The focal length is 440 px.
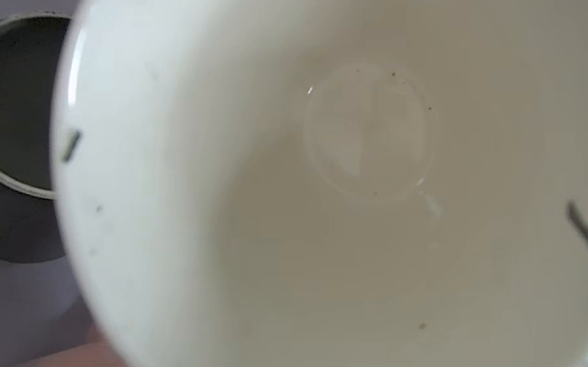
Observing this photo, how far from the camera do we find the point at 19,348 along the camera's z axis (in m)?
0.238

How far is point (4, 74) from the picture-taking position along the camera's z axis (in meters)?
0.176

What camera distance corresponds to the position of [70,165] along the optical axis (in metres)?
0.063

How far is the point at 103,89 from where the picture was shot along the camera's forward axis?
0.209ft

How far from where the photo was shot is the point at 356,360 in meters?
0.080

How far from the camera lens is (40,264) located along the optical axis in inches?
9.88

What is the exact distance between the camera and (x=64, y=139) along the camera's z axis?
0.062 m
